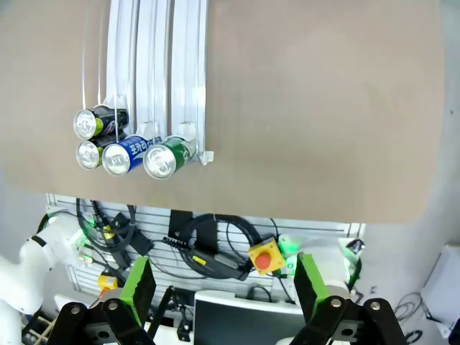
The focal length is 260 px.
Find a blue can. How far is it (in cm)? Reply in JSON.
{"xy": [122, 156], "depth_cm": 37.2}
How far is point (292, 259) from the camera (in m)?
0.674
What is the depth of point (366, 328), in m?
0.082
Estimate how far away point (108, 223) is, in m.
0.765
